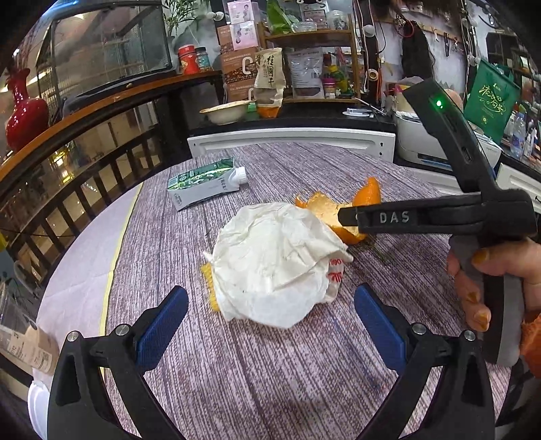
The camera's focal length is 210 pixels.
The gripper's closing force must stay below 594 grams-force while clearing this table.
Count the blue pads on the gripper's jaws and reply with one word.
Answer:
Two
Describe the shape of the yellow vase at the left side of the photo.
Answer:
The vase at the left is red, not yellow, and it has a rounded body with a narrow neck.
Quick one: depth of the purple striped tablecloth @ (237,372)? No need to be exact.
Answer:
~14 centimeters
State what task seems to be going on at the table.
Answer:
The gripper seems to be about to pick up a crumpled item from the table.
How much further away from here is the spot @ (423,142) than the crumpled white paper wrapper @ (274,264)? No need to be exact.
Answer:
~30 centimeters
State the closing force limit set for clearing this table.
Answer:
The closing force must stay below 594 grams-force.
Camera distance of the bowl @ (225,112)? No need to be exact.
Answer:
~65 centimeters
